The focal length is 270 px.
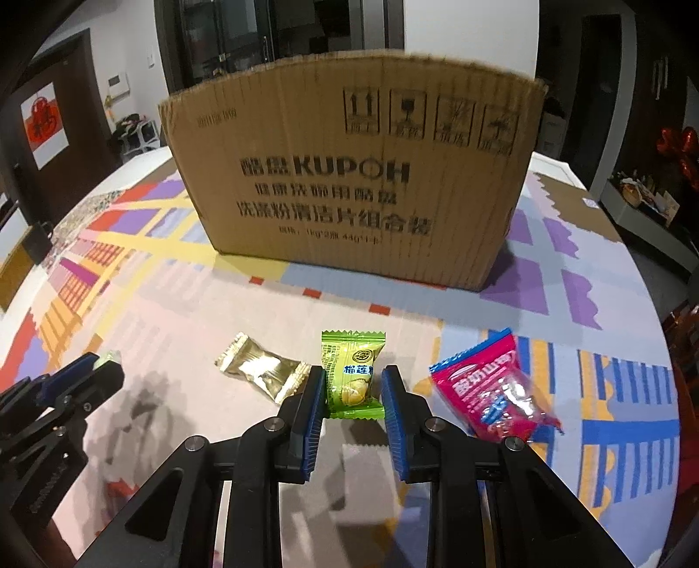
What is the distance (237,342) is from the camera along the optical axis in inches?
6.44

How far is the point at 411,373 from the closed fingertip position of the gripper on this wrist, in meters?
0.040

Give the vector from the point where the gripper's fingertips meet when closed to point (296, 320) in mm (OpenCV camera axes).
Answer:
(-39, -23, 50)

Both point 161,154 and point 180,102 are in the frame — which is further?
point 161,154

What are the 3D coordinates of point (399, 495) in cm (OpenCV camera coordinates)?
(2.3, 9.8, 10.9)

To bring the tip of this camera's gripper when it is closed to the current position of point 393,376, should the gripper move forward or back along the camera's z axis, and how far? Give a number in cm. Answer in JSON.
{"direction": "back", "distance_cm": 1.9}

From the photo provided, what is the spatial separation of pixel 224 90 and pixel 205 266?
0.524 feet

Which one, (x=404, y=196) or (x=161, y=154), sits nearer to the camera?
(x=404, y=196)

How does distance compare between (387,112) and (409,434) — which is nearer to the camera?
(409,434)

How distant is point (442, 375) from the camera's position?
14.0 cm

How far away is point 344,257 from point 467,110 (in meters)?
0.127

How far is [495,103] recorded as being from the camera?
0.081m

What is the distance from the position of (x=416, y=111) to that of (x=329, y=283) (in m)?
0.133

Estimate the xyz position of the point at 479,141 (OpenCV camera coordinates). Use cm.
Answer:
(5.8, -7.4, 9.9)

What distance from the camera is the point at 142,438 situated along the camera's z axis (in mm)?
123

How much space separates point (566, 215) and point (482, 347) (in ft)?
0.886

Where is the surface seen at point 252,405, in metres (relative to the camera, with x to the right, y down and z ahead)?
(-0.060, 0.061, 0.143)

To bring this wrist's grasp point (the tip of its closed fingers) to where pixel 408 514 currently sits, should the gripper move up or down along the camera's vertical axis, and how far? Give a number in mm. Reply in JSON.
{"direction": "down", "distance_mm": 71}

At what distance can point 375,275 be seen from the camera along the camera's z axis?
7.91 inches

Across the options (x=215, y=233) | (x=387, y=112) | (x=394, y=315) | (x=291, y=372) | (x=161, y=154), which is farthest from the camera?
(x=161, y=154)

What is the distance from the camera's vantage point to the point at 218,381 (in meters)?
0.153

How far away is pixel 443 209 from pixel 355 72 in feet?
0.281

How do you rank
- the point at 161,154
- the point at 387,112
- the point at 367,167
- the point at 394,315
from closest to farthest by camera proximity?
the point at 387,112
the point at 367,167
the point at 394,315
the point at 161,154

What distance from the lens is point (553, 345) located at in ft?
0.504

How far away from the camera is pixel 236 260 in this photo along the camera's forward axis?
0.725ft

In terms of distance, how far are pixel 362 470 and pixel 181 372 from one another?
0.135 metres

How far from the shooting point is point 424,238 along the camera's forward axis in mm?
157
